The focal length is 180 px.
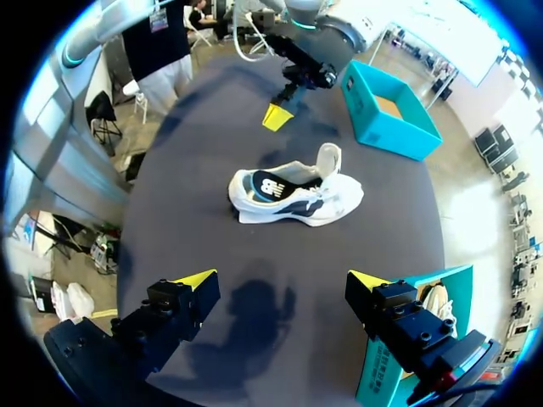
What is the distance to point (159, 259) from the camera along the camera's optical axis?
12.72 inches

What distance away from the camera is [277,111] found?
221 mm

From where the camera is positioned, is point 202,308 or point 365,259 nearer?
point 202,308

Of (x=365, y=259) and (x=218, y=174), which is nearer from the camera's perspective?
(x=365, y=259)

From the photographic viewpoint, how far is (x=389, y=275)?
370mm

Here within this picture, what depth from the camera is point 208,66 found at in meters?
0.59

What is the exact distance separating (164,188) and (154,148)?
0.518 ft

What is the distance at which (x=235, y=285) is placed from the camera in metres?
0.33

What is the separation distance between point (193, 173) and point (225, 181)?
92mm

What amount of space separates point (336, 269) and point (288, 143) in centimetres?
33.8

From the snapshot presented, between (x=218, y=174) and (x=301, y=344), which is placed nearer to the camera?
(x=301, y=344)

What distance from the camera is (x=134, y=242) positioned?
0.32 m

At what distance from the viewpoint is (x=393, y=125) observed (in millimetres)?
398

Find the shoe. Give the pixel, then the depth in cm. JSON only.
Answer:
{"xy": [297, 193], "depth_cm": 29.7}

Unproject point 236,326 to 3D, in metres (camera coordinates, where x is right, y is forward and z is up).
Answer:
(-0.097, 0.301, -0.244)

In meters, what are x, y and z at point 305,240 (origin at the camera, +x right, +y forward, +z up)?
(0.046, 0.379, -0.069)

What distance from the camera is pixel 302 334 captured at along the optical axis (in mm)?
309

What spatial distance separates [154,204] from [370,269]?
1.800 ft
